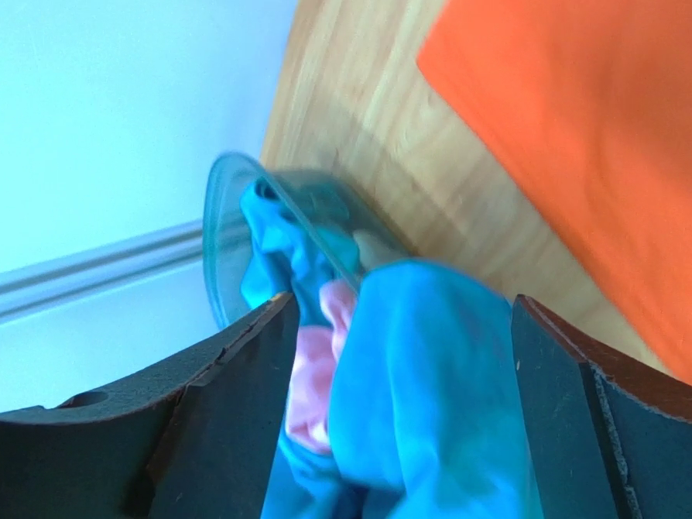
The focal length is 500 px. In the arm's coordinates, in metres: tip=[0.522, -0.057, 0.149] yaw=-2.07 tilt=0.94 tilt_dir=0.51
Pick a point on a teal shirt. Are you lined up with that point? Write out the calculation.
Teal shirt: pixel (428, 391)
Spot straight below the gripper: (628, 210)
Error right in the picture ≈ -0.012 m
Error up in the picture ≈ -0.052 m
Picture right, in the arm's axes = (cos(yaw), sin(yaw)) = (cos(-2.07), sin(-2.07)) = (-0.479, -0.878)
Picture up, in the arm's axes = (-sin(yaw), cos(yaw)) = (0.878, -0.479)
Move = error right · picture right + error up · picture up = -0.012 · (-0.479, -0.878) + (-0.052) · (0.878, -0.479) = (-0.040, 0.035) m
Goal = tip + move = (0.522, -0.057) + (-0.040, 0.035) = (0.482, -0.022) m
Length of the move = √((-0.040)² + 0.035²) = 0.053 m
Lined up (within 0.02 m)? 0.053 ≥ 0.02, so no
